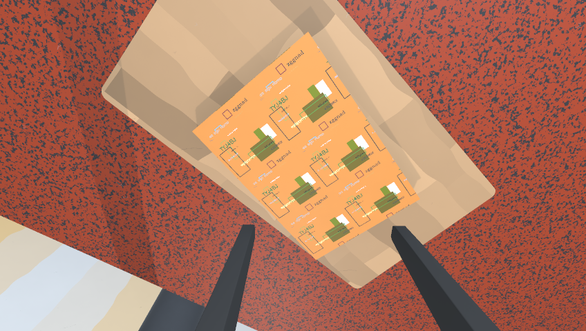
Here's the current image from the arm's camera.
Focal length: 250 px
Which is nearer to us in this shot, pixel (279, 238) or the book at (307, 151)?
The book at (307, 151)

Which is nearer to us in this shot, pixel (41, 169) or pixel (41, 21)?
Pixel (41, 21)

Which is nearer to us in this shot, pixel (290, 107) or pixel (465, 199)?
Pixel (290, 107)

How far away does pixel (161, 172) sit from the point where this was shot?
0.280 m

What's the camera's distance to pixel (441, 116)?
0.257 m

Pixel (161, 172) from the book at (307, 151), distance?
0.165 m

Pixel (41, 21) and pixel (441, 116): distance?
0.383 m

